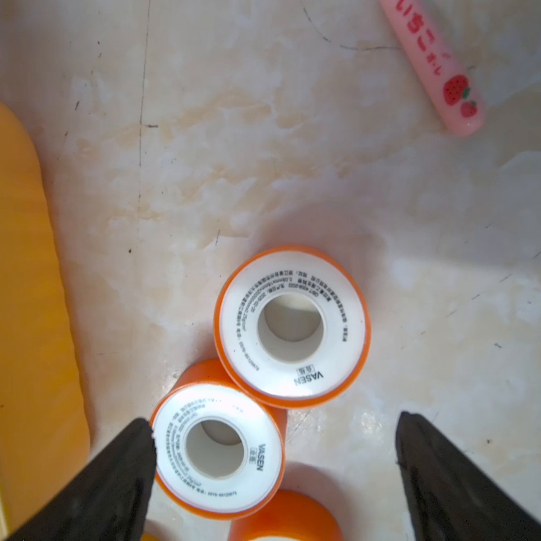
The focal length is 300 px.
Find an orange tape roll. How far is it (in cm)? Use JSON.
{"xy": [219, 434], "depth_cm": 17.7}
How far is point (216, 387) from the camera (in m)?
0.149
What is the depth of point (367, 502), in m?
0.175
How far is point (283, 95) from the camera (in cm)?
15.0
